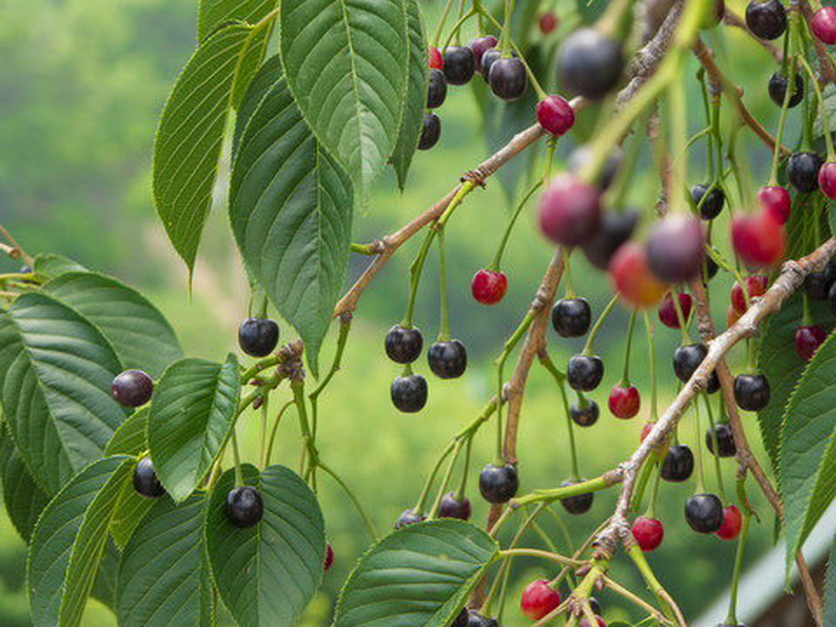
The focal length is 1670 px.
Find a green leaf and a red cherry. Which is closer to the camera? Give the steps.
Green leaf: at (293, 216), depth ≈ 47.8 cm
Red cherry: at (570, 211), depth ≈ 25.5 cm
Compare the depths: 25.5 < 47.8
Closer to the camera: red cherry
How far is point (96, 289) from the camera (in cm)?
63.7
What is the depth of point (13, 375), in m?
0.596
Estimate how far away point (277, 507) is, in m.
0.527
